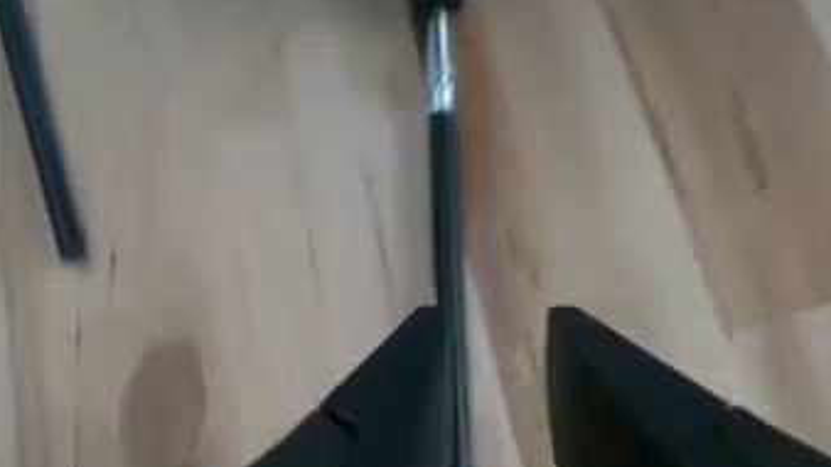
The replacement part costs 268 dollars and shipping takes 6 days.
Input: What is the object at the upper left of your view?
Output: It is a thin, straight, dark-coloured stick.
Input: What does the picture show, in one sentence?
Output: It shows my dark gripper fingers over a pale wooden surface, with a slim black and silver brush-like stick and another dark stick on it.
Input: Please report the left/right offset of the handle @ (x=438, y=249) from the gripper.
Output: 0.010 meters left.
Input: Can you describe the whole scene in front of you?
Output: I'm looking at a light wooden surface with visible grain and a few darker patches. A thin black stick with a shiny silver section, which looks like a brush, runs down the middle, and another dark stick lies at the upper left. My two dark gripper fingers show at the bottom, and the picture is a bit blurry.
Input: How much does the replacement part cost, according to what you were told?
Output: The replacement part costs 268 dollars.
